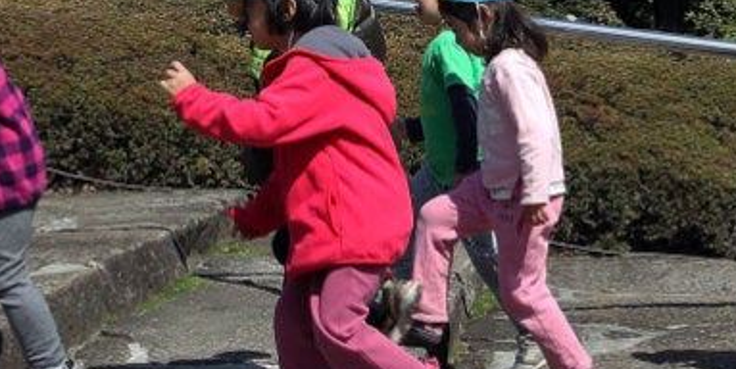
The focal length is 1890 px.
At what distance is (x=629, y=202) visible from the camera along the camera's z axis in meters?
7.52

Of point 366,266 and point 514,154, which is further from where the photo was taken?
point 514,154

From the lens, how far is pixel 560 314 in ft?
17.3

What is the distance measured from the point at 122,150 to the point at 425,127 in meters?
2.22

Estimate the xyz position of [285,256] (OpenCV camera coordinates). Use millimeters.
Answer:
(-216, 188, 4938)

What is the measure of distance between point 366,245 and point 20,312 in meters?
0.95

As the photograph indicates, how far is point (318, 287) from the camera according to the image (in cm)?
427

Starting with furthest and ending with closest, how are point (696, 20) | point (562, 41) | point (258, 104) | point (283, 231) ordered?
point (696, 20) → point (562, 41) → point (283, 231) → point (258, 104)

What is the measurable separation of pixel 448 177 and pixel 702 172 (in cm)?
209

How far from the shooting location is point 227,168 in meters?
7.62

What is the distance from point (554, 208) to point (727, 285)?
1951 millimetres

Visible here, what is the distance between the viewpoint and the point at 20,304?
4.60 m

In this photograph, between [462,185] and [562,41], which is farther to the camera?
[562,41]

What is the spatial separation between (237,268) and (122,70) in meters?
1.51

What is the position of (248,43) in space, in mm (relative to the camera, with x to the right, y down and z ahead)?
(-524, -621, 8323)

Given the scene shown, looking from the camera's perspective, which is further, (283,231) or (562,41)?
(562,41)

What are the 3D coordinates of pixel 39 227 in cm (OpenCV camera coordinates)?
(-114, 15, 654)

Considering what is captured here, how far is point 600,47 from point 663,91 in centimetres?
93

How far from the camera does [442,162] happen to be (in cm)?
568

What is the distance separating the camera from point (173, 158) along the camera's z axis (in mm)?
7620

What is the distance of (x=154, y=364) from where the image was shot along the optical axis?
5213 mm

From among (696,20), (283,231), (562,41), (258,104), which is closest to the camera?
(258,104)

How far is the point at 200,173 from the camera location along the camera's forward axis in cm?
764
